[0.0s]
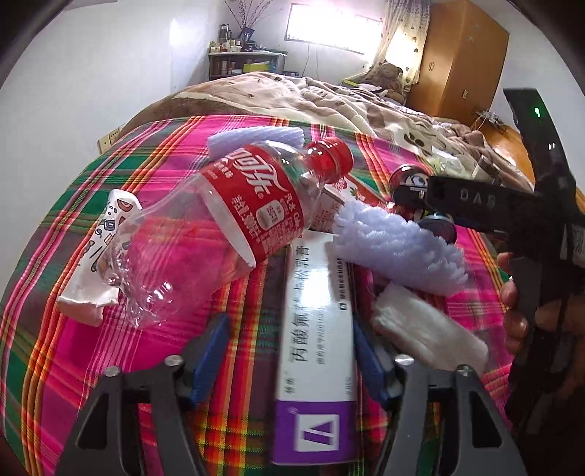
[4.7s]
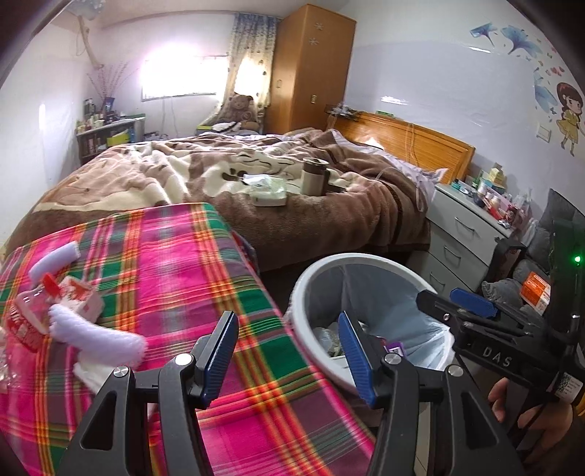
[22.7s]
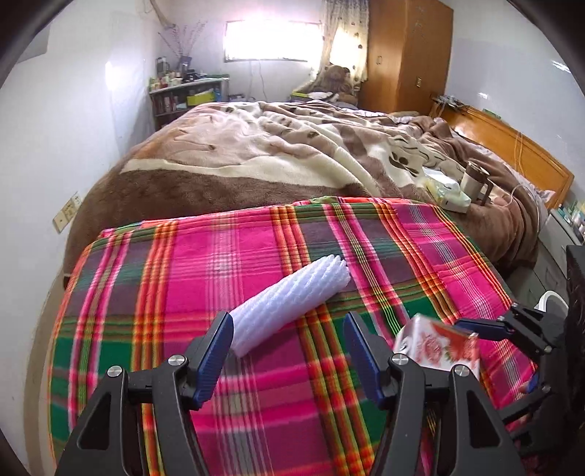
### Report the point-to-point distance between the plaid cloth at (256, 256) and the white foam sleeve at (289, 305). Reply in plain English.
I'd say 78 mm.

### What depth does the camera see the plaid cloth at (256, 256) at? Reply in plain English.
The depth is 217 mm.

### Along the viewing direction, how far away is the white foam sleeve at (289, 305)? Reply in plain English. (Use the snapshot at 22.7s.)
Maybe 156 mm.

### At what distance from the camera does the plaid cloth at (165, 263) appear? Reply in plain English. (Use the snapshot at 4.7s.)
The plaid cloth at (165, 263) sits about 282 mm away.

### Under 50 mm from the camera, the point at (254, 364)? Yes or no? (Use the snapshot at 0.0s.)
no

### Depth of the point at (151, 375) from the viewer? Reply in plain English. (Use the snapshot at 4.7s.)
62 mm or so.

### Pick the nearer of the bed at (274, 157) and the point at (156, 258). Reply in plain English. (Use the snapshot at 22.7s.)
The point at (156, 258) is in front.

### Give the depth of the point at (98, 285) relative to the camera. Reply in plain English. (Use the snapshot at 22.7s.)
About 172 mm from the camera.

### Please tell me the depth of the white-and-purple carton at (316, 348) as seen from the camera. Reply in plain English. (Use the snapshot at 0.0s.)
Depth: 103 mm.

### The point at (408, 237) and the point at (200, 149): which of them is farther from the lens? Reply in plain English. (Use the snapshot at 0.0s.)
The point at (200, 149).

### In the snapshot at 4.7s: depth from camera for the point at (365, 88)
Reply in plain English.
1514 mm or so.

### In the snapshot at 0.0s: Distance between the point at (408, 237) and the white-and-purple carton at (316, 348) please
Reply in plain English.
Best guess: 76 mm.

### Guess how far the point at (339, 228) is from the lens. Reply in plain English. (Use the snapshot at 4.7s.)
That's 682 mm.

